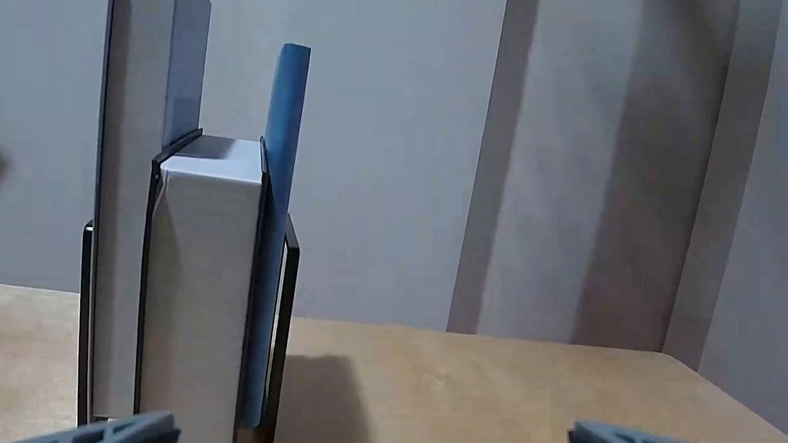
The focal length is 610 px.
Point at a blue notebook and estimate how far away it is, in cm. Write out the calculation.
Location: (284, 116)
Edges: (242, 425), (293, 44)
Size in pixels = sqrt((293 - 242)^2 + (425 - 44)^2) = 384 px
True size: about 19.0 cm
Depth = focal length * true size / size in pixels = 610 * 19.0 / 384 = 30.2 cm
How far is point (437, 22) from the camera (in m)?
1.380
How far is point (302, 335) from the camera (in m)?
0.589
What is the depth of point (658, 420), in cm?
52.2
